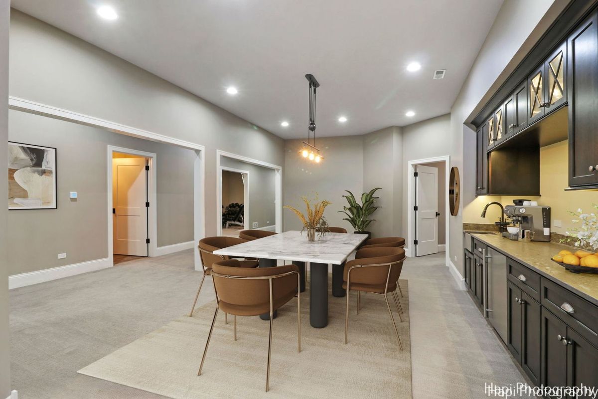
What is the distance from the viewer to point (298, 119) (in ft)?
19.6

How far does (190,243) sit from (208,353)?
16.7ft

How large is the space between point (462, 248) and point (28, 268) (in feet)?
19.5

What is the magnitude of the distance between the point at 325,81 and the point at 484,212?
8.59ft

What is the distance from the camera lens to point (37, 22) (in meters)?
2.75

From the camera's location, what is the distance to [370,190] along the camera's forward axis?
706 cm

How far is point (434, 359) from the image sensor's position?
2.22 meters

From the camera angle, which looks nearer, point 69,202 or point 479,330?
point 479,330

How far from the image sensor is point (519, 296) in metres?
1.98

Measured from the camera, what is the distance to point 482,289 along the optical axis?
2.97 m

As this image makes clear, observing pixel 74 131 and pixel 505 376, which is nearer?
pixel 505 376

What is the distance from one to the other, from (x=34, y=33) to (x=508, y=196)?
5.18 metres

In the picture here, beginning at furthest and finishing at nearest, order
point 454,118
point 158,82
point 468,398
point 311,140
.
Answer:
point 311,140 → point 454,118 → point 158,82 → point 468,398

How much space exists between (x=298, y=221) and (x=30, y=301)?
550cm

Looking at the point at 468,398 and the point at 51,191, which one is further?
the point at 51,191

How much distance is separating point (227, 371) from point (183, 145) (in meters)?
3.34

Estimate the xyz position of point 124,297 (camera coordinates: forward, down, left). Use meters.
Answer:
(3.57, 1.19, 2.12)

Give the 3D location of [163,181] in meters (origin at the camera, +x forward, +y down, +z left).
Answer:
(6.34, -0.38, 2.92)

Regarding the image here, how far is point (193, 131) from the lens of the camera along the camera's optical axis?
181 inches

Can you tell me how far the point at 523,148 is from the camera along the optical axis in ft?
10.2

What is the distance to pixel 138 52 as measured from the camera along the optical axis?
330 centimetres

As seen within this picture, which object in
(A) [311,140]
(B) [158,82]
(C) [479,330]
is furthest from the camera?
(A) [311,140]

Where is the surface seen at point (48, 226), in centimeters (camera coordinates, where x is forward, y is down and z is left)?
(426, 39, 364)
